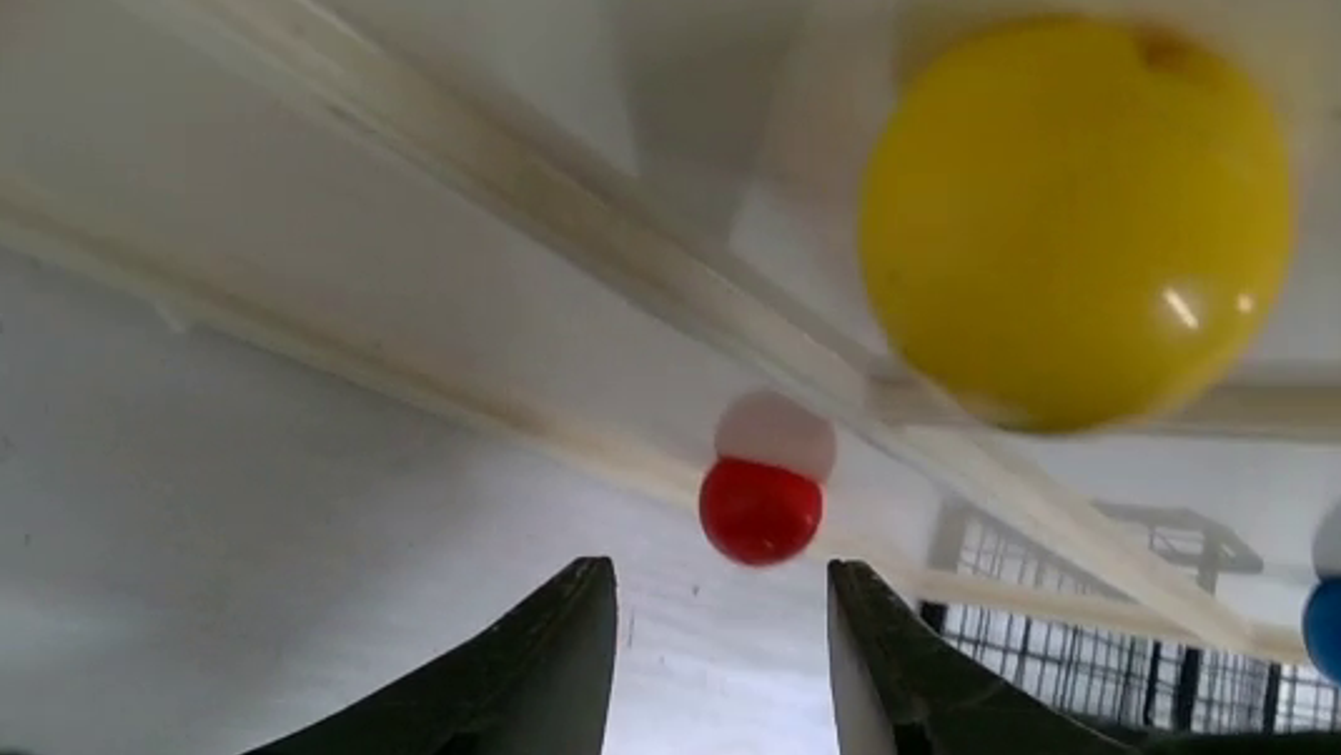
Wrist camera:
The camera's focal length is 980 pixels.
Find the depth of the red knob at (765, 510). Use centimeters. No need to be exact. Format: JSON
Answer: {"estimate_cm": 14}
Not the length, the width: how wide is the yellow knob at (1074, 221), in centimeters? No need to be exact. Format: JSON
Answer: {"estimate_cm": 2}
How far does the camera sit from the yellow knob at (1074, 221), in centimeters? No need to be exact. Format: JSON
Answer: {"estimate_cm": 4}
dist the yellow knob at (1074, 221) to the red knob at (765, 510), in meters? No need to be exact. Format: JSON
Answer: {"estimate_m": 0.10}
